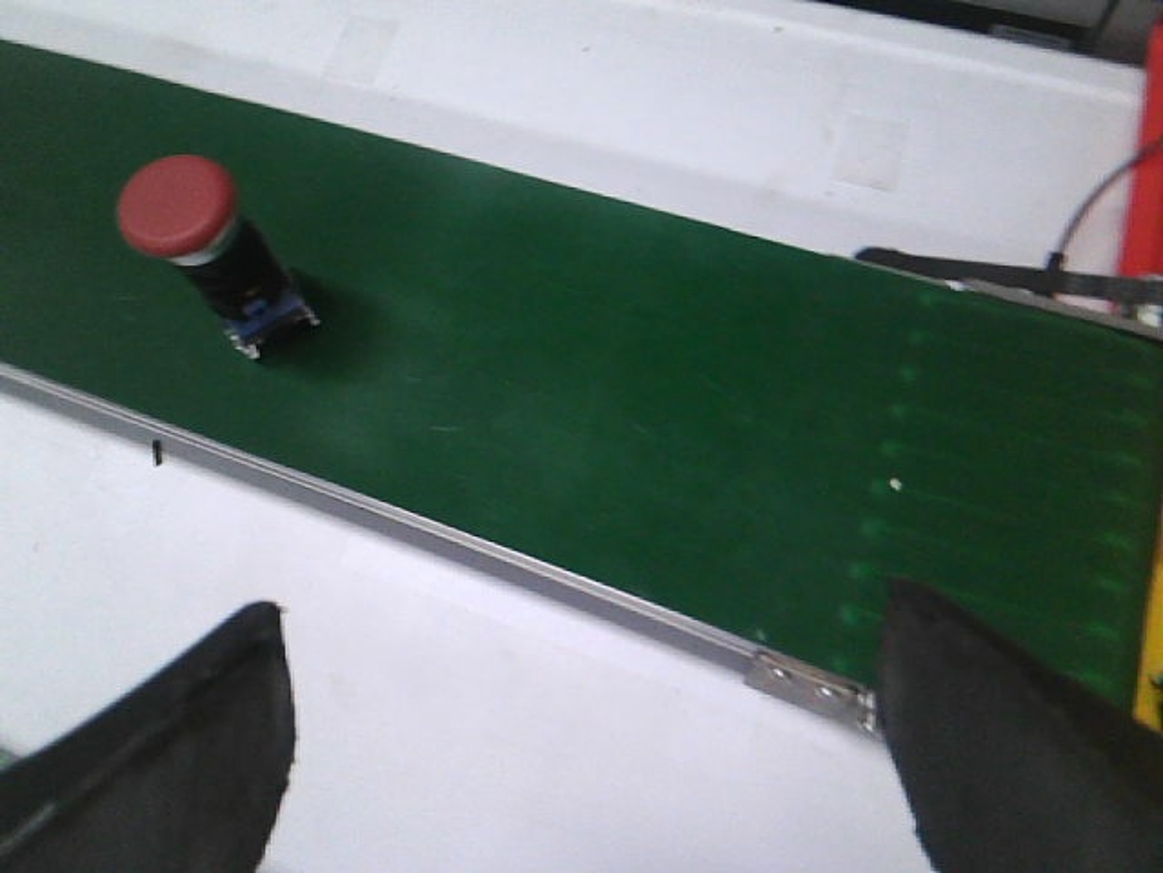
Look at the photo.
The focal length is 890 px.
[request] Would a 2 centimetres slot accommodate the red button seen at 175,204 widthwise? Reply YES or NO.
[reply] NO
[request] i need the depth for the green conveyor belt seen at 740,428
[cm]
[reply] About 31.8 centimetres
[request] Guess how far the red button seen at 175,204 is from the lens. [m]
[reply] About 0.268 metres
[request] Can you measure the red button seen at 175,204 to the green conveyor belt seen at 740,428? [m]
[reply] About 0.196 metres
